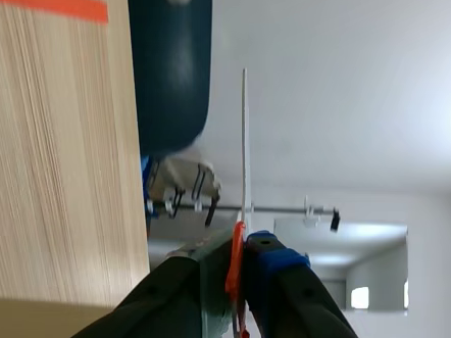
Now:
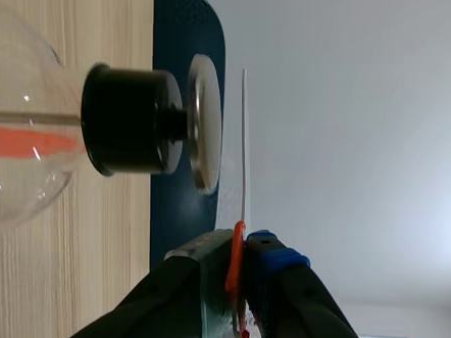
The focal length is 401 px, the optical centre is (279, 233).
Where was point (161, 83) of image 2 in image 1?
moved
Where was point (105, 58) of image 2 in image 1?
out of view
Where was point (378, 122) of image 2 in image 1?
out of view
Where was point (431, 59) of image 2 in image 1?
out of view
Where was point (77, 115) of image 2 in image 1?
out of view
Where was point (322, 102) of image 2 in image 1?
out of view
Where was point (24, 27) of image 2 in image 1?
out of view
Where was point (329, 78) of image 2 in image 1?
out of view
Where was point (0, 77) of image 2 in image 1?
out of view
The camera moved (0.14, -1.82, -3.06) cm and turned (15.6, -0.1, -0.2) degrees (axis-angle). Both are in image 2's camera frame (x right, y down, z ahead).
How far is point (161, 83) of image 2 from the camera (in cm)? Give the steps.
Same point in image 1: it moved, so can't triangulate
Depth by eye ≈ 12.9 cm
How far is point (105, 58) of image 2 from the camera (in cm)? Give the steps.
Same point in image 1: out of view, so can't triangulate
Depth by eye ≈ 38.5 cm
